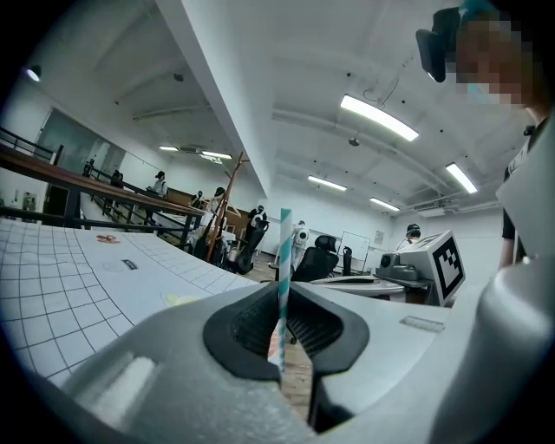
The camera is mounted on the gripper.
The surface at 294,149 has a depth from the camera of 137.1 in.
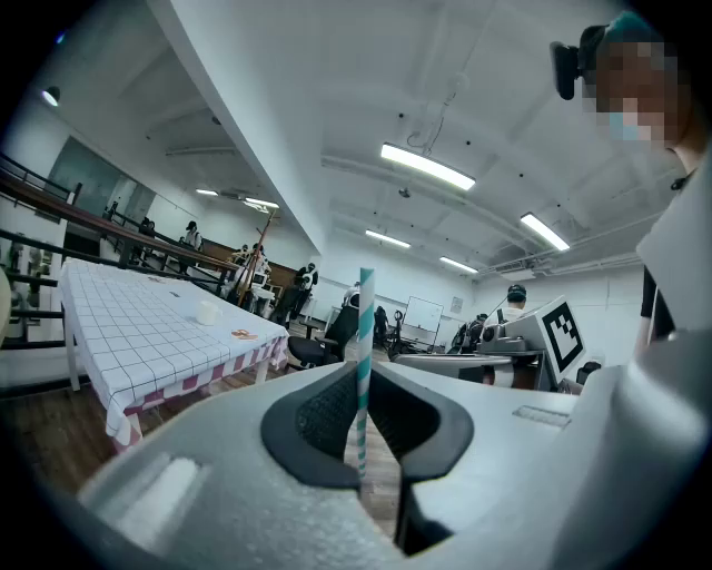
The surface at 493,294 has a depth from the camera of 174.2 in.
